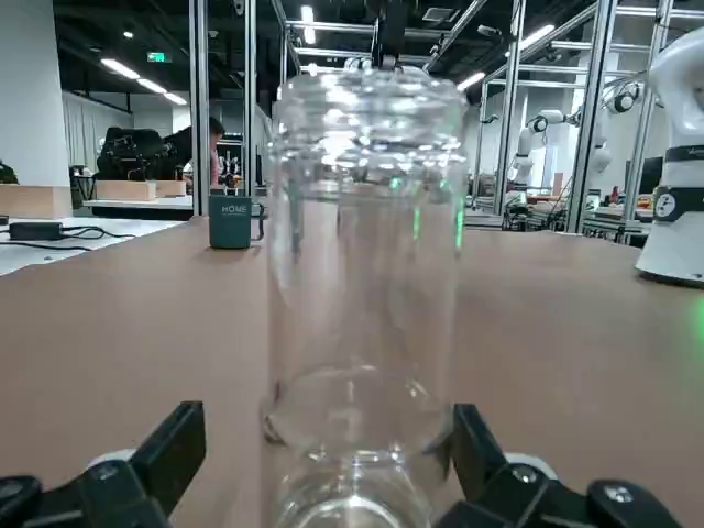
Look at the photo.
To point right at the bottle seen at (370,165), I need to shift one centimetre to the right and eight centimetres up.
